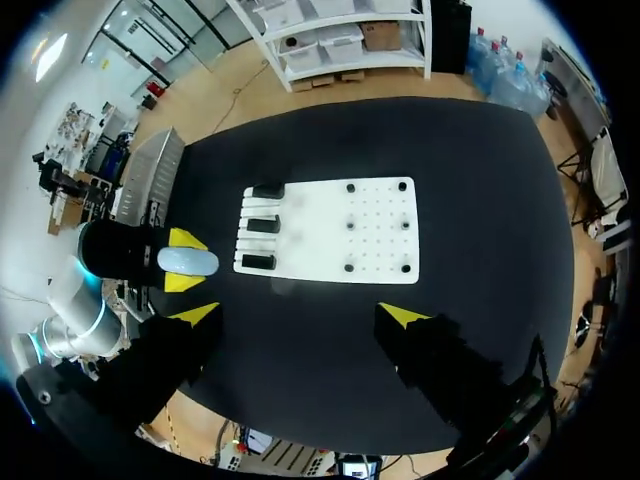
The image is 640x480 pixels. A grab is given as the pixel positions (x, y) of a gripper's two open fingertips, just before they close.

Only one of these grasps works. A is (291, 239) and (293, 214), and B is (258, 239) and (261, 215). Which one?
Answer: B

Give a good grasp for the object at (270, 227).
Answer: [[267, 240], [268, 215]]

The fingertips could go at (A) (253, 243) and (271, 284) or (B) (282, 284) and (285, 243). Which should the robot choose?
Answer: A

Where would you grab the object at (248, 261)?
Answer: [[261, 276], [262, 249]]

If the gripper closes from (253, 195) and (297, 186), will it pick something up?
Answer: Yes

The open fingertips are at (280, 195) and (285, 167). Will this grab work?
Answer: No

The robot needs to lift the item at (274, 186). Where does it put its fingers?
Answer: [[268, 210], [277, 179]]

